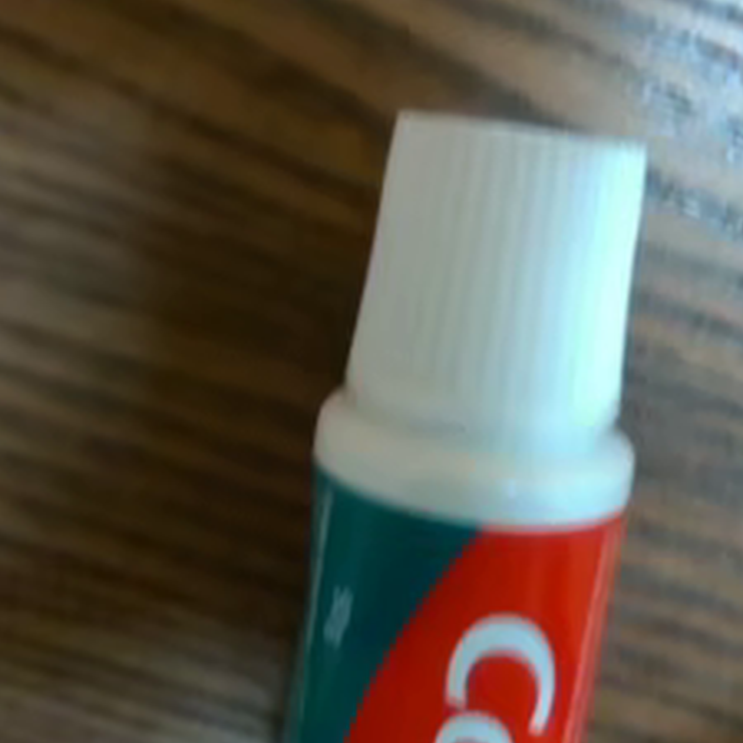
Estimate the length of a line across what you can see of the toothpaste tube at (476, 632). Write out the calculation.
True span ≈ 1.9 cm
Opposite edges: (308, 610), (596, 648)
Span in the image = √((596 - 308)² + (648 - 610)²) = 290 px
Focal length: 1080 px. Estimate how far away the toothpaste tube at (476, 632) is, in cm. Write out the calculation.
Distance = focal length · true span / span in the image = 1080 · 1.9 / 290 = 7.1 cm
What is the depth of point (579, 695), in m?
0.073
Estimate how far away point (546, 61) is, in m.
0.076
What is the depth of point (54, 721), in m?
0.094
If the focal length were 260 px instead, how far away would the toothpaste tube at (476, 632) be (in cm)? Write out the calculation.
Distance = focal length · true span / span in the image = 260 · 1.9 / 290 = 1.7 cm
